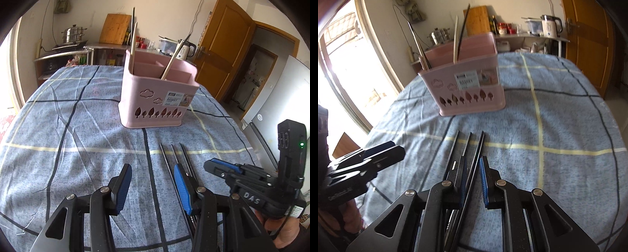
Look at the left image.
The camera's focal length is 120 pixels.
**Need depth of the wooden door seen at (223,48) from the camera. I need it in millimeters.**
Its depth is about 1030 mm.

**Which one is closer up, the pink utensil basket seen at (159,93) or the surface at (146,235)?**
Closer: the surface at (146,235)

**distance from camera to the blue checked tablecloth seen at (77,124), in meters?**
It's about 0.206 m away.

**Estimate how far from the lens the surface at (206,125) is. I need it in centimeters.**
32.2 cm.

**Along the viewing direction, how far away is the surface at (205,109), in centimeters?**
Roughly 39.2 cm from the viewpoint.

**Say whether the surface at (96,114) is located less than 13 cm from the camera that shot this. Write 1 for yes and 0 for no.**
0

